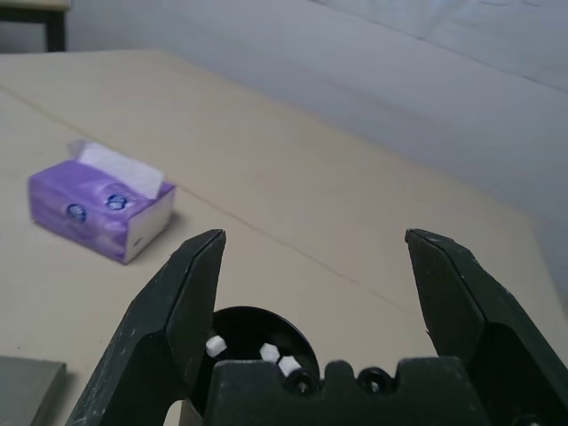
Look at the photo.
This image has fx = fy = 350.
Relative to the camera, the spot at pixel (76, 296) sits at a depth of 12.8 in.
The spot at pixel (477, 93) lies at roughly 46.1 in from the camera.
The camera is separated from the spot at pixel (164, 279) by 3.6 in.
The z-distance from the camera to the spot at pixel (223, 17) is 57.9 in.
